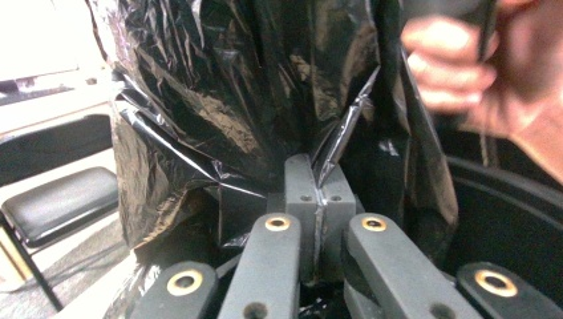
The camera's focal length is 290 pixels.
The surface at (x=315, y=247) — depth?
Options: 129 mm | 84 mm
84 mm
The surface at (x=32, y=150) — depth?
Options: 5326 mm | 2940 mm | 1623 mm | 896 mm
896 mm
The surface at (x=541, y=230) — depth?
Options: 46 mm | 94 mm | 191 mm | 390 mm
191 mm
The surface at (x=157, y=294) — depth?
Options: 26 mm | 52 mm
52 mm
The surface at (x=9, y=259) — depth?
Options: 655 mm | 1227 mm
1227 mm
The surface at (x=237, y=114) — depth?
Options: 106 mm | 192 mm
106 mm
